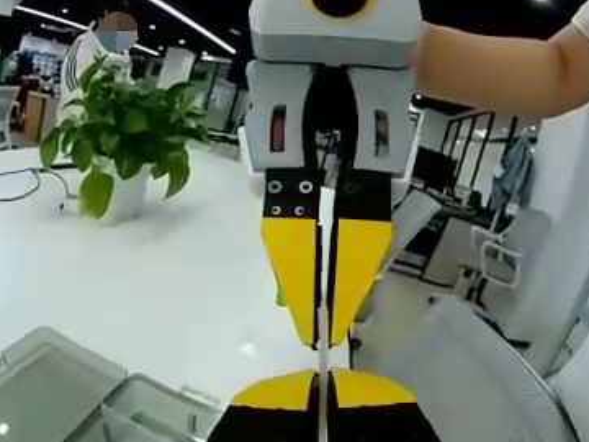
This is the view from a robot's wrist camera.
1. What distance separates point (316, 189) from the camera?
The camera is 130 millimetres from point (316, 189).
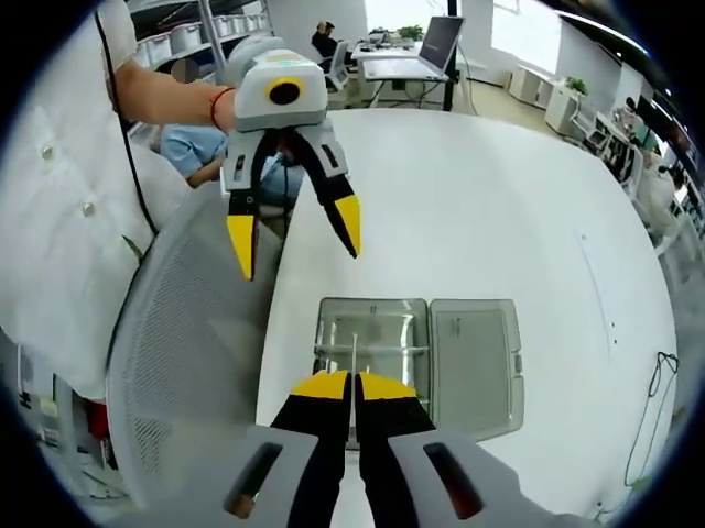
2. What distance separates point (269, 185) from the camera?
The camera is 812 millimetres from point (269, 185).
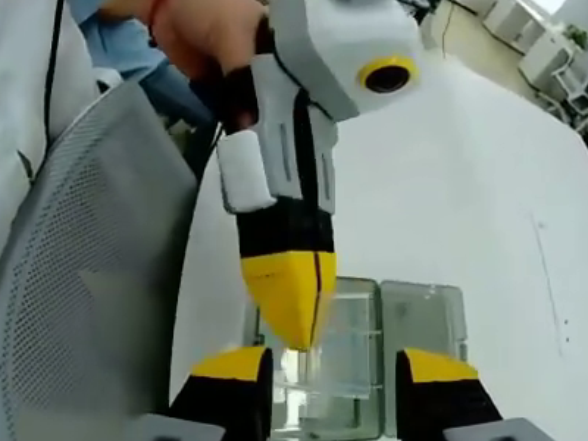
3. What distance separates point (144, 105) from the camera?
The camera is 248 millimetres from point (144, 105).
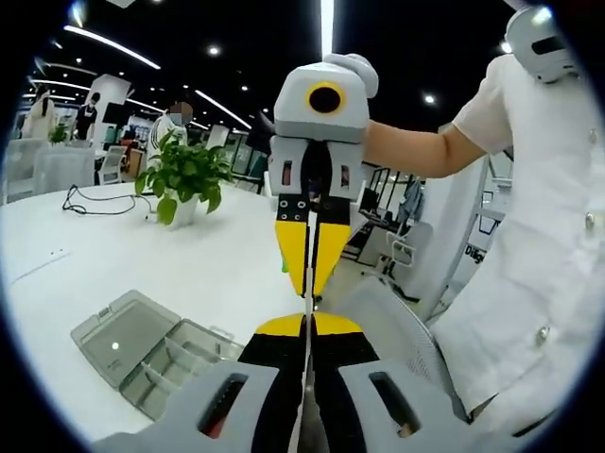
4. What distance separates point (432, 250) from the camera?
The camera is 1872 millimetres from point (432, 250).
